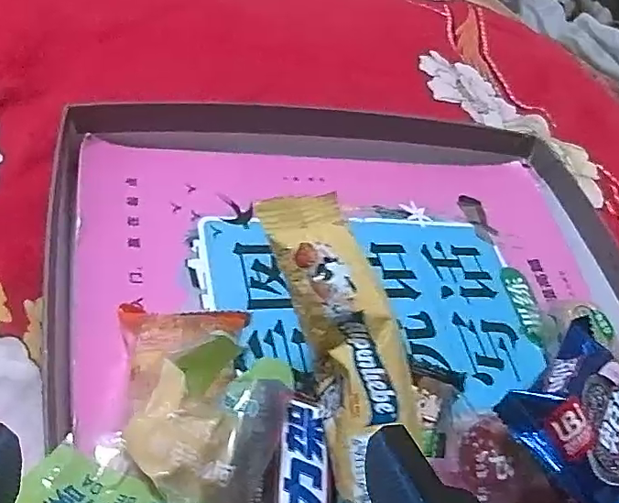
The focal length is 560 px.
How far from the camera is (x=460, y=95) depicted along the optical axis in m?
0.445

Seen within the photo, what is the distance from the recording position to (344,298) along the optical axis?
0.160 metres

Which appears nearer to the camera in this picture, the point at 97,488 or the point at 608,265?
the point at 97,488

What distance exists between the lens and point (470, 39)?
22.12 inches

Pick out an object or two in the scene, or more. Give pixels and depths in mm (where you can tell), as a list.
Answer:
- blue cookie packet (577, 426): 171 mm
- long gold bar (339, 334): 165 mm
- blue bar (302, 481): 166 mm
- shallow grey tray (59, 261)

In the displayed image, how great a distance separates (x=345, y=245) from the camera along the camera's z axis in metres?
0.170

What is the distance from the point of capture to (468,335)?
26.3cm

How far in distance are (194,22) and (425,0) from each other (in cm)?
31.8

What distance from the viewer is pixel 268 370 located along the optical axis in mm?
159

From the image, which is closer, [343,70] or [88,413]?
[88,413]

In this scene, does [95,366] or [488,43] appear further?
[488,43]

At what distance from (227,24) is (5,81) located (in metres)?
0.187

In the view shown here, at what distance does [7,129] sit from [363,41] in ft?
1.005

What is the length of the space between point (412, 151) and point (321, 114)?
6.5 centimetres

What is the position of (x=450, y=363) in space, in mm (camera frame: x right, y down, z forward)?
(65, 49, 248)

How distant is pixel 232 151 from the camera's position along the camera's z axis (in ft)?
0.989

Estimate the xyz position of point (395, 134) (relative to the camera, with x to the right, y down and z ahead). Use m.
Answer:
(0.053, -0.070, 0.332)

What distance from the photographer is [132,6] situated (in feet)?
1.326
